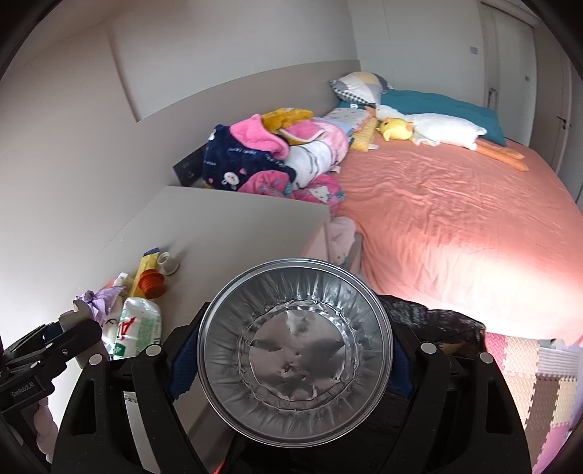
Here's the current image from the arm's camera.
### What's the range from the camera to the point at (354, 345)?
Roughly 9.2 cm

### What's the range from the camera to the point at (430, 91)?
Roughly 170.2 cm

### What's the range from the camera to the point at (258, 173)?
Roughly 52.5 cm

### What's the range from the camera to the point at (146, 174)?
Roughly 49.8 cm

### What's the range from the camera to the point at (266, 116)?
Roughly 70.1 cm

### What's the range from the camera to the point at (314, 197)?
Roughly 66.1 cm

